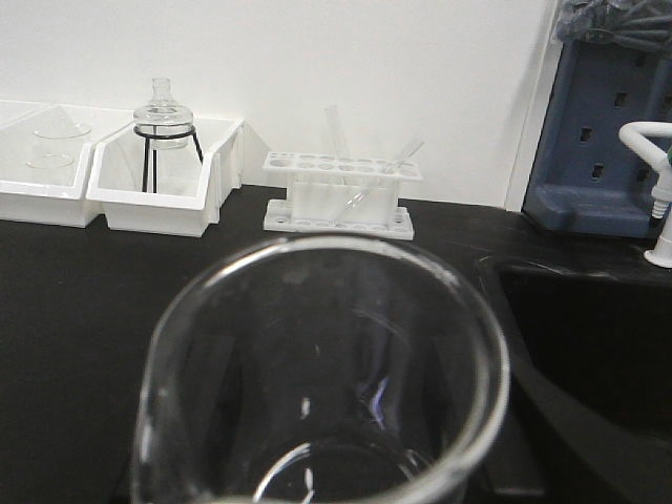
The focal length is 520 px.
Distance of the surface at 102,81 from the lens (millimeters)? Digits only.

849

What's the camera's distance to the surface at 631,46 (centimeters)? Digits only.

69.7

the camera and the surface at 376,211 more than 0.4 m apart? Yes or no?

Yes

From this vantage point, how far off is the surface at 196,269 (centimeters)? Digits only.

64.6

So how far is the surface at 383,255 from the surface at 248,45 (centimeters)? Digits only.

75.8

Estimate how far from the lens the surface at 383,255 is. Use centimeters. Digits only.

11.9

